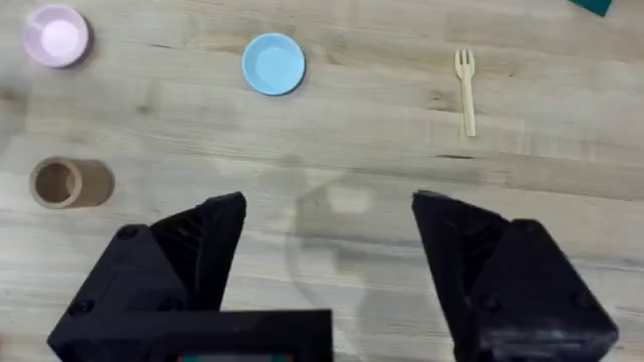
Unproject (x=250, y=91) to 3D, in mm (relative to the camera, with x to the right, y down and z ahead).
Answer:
(-98, -109, 473)

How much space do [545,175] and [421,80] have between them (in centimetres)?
20.5

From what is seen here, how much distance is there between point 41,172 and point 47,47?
170 millimetres

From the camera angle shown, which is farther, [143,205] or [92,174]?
[143,205]

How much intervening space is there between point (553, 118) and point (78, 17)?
0.62 m

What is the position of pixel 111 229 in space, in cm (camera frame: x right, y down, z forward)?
(-27.0, 6.8, 46.1)

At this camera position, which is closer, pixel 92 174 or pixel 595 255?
pixel 92 174

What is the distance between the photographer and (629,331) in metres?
0.48

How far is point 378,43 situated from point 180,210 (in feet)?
1.09

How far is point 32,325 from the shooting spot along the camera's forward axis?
45.4cm

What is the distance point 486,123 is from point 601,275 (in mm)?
248

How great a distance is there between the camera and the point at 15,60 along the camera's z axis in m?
0.46

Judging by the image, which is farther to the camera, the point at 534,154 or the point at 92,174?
the point at 534,154

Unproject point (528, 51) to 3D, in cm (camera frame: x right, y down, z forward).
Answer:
(26.8, -16.5, 48.7)

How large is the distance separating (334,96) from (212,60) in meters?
0.16

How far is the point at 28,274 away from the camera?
17.95 inches

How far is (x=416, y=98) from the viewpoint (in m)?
0.48

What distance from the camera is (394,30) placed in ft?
1.58

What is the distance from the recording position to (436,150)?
1.568 feet

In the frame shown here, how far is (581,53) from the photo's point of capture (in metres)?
0.49

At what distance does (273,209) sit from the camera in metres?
0.47
